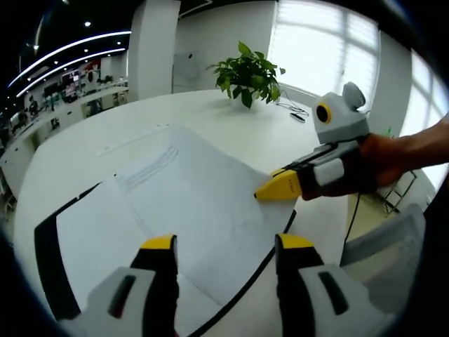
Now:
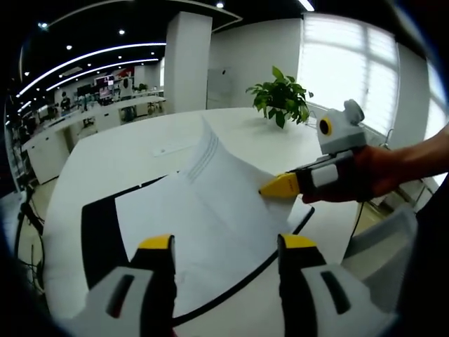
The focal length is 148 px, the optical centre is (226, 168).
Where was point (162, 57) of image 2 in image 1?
[128, 46]
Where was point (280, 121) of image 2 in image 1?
[247, 100]
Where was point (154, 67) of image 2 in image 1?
[121, 58]
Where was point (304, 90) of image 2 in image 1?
[275, 66]
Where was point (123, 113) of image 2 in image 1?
[89, 108]
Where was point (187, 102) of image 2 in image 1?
[152, 90]
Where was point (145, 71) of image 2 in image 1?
[112, 62]
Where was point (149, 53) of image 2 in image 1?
[115, 43]
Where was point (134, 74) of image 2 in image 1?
[100, 66]
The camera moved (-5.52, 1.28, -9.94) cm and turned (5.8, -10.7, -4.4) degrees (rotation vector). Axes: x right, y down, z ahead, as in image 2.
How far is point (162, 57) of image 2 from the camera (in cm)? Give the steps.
Same point in image 1: (128, 46)
Lens distortion: too large to triangulate
Estimated depth ≈ 497.2 cm
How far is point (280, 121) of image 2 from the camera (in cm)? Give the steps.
Same point in image 1: (247, 100)
Lens distortion: too large to triangulate
Estimated depth ≈ 76.1 cm
